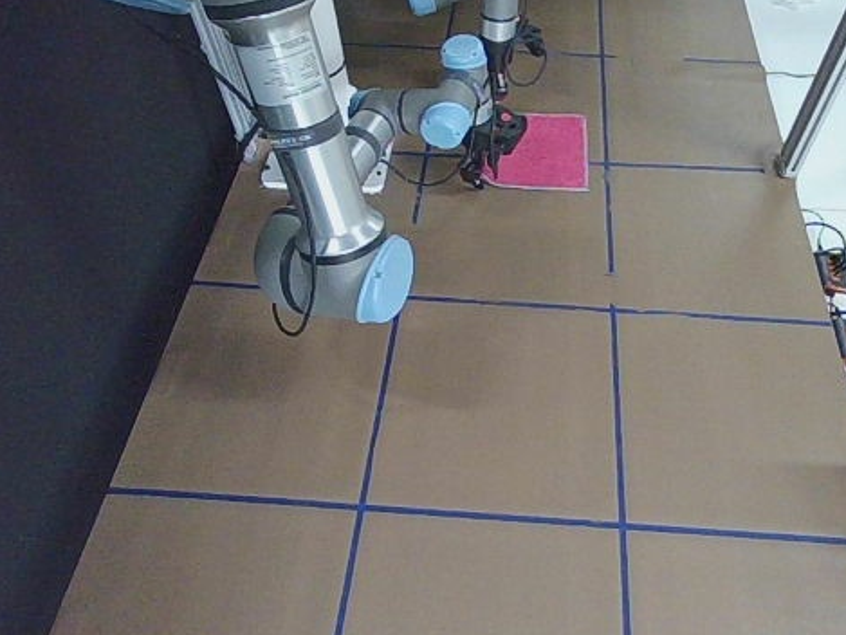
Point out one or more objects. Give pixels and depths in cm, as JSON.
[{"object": "black curtain", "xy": [76, 150], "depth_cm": 101.7}]
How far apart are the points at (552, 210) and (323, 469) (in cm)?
69.5
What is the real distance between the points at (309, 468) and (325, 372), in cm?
17.6
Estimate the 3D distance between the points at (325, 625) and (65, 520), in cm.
50.8
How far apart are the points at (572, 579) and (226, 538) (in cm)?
51.8
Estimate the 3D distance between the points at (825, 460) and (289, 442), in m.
0.863
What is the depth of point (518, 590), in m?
0.954
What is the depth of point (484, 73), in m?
1.156
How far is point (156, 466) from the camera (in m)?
1.061
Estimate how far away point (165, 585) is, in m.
0.958
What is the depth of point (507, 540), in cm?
99.5
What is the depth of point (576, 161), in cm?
146.4
